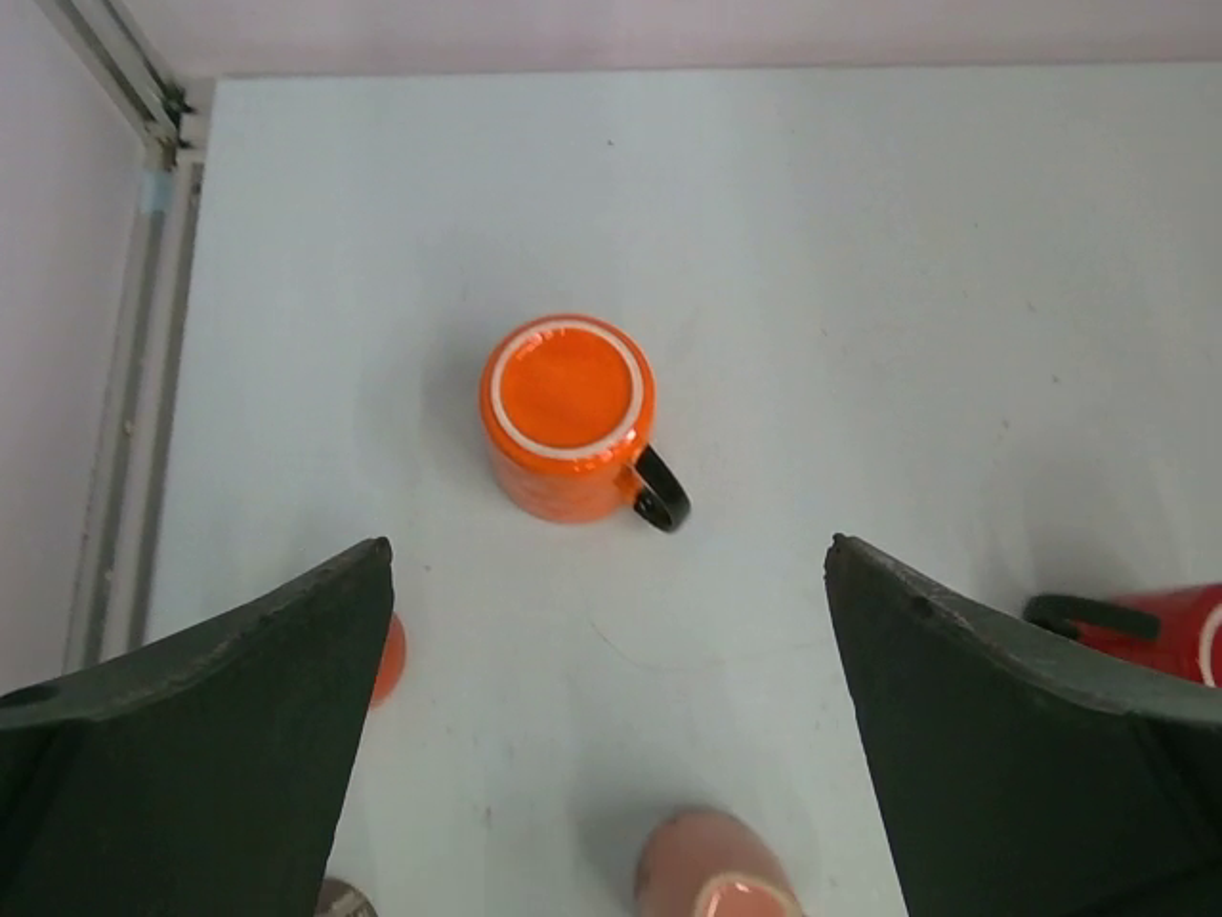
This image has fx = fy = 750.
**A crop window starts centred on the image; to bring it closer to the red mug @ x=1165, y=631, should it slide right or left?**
right

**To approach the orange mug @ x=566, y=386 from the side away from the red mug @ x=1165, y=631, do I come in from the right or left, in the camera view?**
left

